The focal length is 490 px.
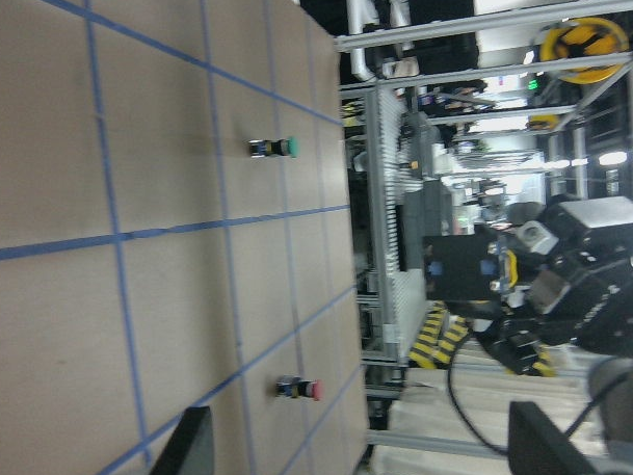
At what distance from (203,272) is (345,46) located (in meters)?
0.946

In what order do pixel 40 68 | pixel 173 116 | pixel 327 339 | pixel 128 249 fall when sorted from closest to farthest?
1. pixel 40 68
2. pixel 128 249
3. pixel 173 116
4. pixel 327 339

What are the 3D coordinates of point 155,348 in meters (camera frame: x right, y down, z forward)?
(-0.197, 0.136, 0.598)

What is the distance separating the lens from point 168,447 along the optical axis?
0.391ft

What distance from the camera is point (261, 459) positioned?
0.850 metres

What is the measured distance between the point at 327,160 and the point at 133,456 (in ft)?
2.802

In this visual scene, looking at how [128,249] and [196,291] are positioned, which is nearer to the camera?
[128,249]

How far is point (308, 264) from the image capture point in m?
1.101

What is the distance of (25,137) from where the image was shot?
17.30 inches

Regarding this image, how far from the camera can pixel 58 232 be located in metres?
0.471

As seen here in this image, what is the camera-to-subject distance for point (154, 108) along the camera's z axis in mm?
608

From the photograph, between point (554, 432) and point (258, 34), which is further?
point (258, 34)

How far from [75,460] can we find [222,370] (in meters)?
0.284

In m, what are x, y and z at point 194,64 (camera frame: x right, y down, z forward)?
(-0.173, -0.246, 0.694)

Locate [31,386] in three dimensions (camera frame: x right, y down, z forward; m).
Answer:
(-0.254, 0.133, 0.437)

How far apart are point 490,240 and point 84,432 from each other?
16.99 inches

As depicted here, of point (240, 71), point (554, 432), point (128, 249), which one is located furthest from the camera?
point (240, 71)

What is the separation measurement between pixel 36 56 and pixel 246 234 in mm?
435

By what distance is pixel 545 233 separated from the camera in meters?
0.319

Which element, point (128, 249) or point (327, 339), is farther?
point (327, 339)

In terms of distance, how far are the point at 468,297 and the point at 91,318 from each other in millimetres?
379

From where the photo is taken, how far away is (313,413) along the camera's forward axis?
110.4cm

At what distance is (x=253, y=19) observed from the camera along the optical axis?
34.11 inches
